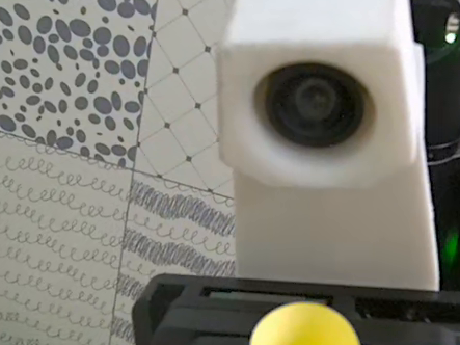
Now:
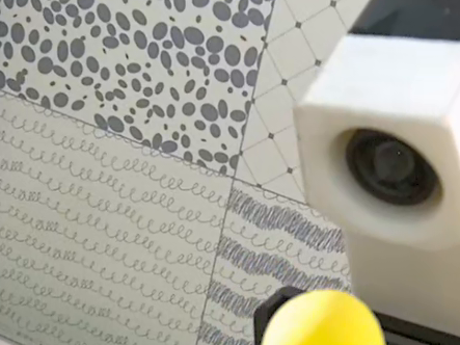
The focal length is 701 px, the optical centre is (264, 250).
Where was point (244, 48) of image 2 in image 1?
[132, 38]
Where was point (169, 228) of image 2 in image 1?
[71, 225]
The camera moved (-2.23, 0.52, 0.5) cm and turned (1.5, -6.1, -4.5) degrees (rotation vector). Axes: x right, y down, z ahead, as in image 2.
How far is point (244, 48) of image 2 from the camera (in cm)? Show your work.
Same point in image 1: (132, 38)
Lens distortion: small, but non-square pixels can throw off triangulation
Depth by eye: about 74.5 cm
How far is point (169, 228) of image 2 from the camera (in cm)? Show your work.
Same point in image 1: (71, 225)
Lens distortion: small
Corrected for the turn = (71, 225) rotated by (-1.5, 6.1, 4.5) degrees = (151, 232)
Parallax in x = 151 - 169 = -18 px
Pixels from centre = 151 - 264 = -113 px
Depth = (focal length * move right - pixels from centre * move ahead) / parallax = (701 * (-2.23) - (-113) * 0.5) / (-18) = (-1563.23 - (-56.5)) / (-18) = -1506.73 / (-18) = 83.7 cm
